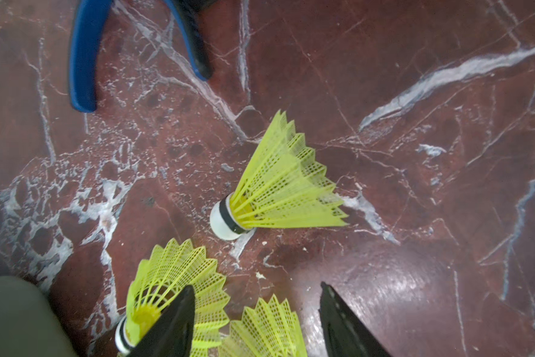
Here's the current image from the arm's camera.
Along the approach axis only, how far from the fingertips to the pinched shuttlecock at x=264, y=338?
=> ~0.8 inches
Sideways move to line up with the pinched shuttlecock at x=264, y=338, please.
=> 0.2 inches to the right
